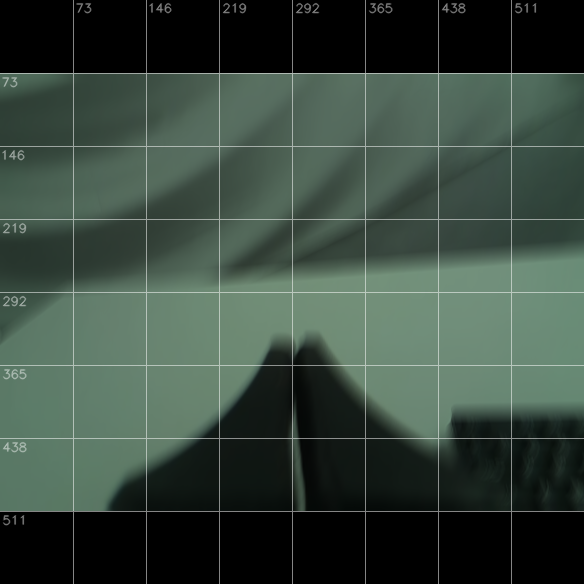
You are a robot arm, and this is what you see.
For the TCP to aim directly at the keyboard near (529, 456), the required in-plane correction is 0.155 m right and 0.146 m down.
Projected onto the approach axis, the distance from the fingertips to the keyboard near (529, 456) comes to 0.135 m.
